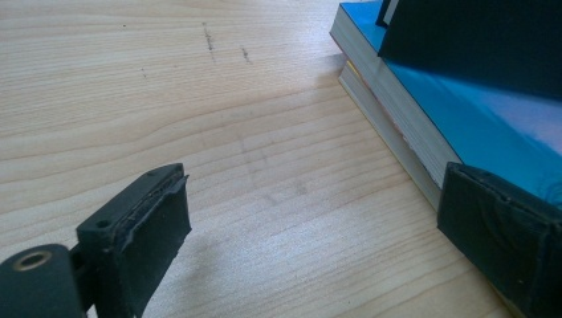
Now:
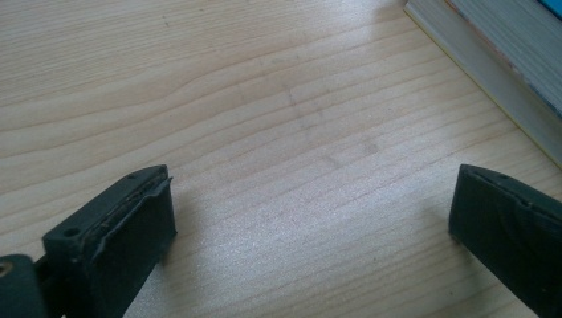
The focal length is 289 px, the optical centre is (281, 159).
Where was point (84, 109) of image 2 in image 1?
[67, 145]
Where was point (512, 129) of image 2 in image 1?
[406, 179]
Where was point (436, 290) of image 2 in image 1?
[339, 300]
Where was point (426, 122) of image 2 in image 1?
[345, 171]
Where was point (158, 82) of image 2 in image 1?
[134, 126]
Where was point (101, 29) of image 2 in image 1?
[86, 76]
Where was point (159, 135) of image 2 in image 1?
[132, 172]
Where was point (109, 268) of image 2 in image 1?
on the gripper
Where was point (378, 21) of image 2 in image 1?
[318, 87]
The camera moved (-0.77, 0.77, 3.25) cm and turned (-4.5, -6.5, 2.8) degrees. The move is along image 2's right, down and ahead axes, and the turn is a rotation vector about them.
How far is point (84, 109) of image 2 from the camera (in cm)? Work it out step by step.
Match in image 1: (67, 145)
Lens distortion: small
Corrected for the turn = (67, 145) rotated by (4.5, 6.5, -2.8) degrees = (112, 133)
Parallax in x = 112 - 84 = 28 px
Pixels from centre = 112 - 281 = -169 px
Depth = (focal length × move right - pixels from centre × move ahead) / parallax = (289 × (-0.77) - (-169) × 3.25) / 28 = (-222.53 - (-549.25)) / 28 = 326.72 / 28 = 11.7 cm
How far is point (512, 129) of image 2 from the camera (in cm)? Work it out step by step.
Match in image 1: (406, 179)
Lens distortion: small
Corrected for the turn = (406, 179) rotated by (4.5, 6.5, -2.8) degrees = (447, 149)
Parallax in x = 447 - 512 = -65 px
Pixels from centre = 447 - 281 = 166 px
Depth = (focal length × move right - pixels from centre × move ahead) / parallax = (289 × (-0.77) - 166 × 3.25) / (-65) = (-222.53 - 539.5) / (-65) = -762.03 / (-65) = 11.7 cm
